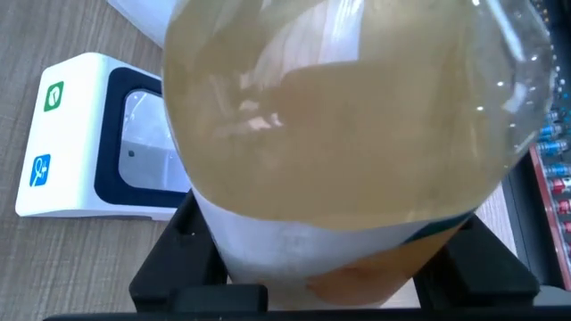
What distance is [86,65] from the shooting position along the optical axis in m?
0.17

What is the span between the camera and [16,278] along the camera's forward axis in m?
0.16

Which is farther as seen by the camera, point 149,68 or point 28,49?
point 149,68

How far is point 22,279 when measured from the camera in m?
0.17

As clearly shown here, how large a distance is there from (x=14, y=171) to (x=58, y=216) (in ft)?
0.12

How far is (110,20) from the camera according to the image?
9.41 inches

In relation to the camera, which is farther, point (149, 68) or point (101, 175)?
point (149, 68)

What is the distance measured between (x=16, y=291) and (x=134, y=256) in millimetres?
69

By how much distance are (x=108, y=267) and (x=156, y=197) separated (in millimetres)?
65

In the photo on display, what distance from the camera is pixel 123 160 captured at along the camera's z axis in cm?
17.8

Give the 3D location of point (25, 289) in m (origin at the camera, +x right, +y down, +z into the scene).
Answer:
(-0.151, 0.076, 0.167)

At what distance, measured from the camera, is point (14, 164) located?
0.17 m

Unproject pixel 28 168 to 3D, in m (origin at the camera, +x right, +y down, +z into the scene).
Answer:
(-0.153, 0.006, 0.171)

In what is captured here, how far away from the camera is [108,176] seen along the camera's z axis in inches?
6.65

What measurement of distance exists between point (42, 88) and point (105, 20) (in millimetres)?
88

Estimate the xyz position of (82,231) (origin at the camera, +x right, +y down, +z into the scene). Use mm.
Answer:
(-138, 49, 196)

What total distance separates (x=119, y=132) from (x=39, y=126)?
0.158 ft

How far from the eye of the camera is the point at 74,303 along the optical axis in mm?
185

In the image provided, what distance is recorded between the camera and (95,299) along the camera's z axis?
196 millimetres

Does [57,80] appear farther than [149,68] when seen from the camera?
No
